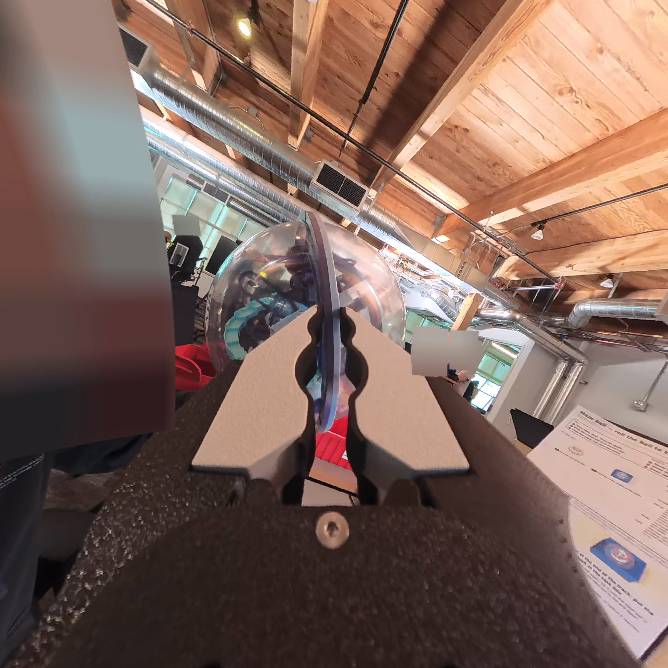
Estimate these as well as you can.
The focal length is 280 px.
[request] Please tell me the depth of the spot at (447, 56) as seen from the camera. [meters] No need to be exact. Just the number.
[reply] 2.20
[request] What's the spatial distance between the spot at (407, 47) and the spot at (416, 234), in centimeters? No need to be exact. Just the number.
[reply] 198
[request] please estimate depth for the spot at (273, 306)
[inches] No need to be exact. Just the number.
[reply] 6
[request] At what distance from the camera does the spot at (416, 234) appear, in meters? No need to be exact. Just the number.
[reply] 3.94
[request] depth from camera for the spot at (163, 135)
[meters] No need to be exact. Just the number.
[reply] 5.00
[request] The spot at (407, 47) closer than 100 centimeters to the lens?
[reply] nope
